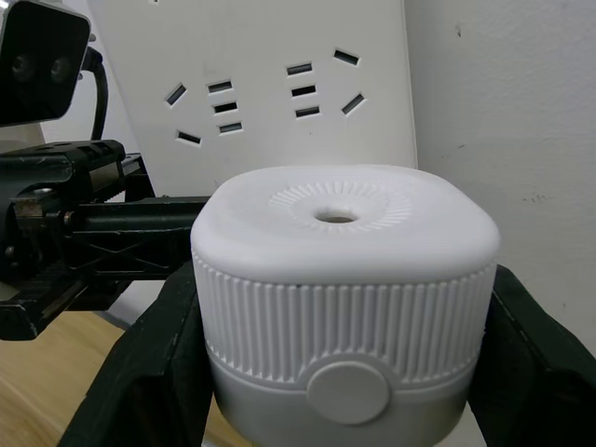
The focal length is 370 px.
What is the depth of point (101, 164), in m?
0.12
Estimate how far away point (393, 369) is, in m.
0.06
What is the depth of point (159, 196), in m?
0.12
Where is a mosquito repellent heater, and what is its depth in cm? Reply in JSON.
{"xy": [345, 280], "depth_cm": 5.6}
